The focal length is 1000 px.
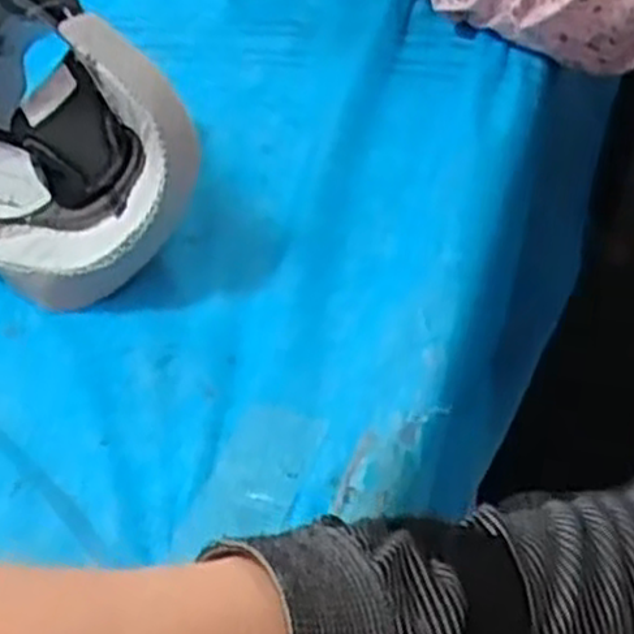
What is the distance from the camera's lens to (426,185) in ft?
2.197

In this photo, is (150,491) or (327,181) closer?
(150,491)

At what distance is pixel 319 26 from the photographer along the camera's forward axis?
859 millimetres

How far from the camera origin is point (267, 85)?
807mm

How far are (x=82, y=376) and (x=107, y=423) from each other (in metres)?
0.045

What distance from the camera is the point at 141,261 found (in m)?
0.592

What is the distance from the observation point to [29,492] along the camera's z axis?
484 mm

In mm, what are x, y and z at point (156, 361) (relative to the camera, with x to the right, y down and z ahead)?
(-89, 25, 554)

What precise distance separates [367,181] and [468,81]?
0.172 meters

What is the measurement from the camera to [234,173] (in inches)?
28.05

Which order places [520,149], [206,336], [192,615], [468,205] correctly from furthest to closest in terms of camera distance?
[520,149] → [468,205] → [206,336] → [192,615]

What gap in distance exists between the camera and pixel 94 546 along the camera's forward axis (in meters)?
0.460

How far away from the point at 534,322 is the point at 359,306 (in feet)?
1.057

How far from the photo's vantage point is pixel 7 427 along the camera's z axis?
0.518m

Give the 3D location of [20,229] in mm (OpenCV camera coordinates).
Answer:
(-184, -54, 621)

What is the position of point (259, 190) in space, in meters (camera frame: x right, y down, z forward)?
(-0.039, -0.086, 0.688)

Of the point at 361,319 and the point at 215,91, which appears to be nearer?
the point at 361,319

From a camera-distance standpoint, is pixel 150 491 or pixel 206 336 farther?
pixel 206 336

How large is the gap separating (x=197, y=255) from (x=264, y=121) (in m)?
0.176

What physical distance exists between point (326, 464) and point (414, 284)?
14.3cm

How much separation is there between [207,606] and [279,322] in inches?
13.39

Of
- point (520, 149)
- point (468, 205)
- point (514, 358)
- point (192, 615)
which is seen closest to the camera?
point (192, 615)

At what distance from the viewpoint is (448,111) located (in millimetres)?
763
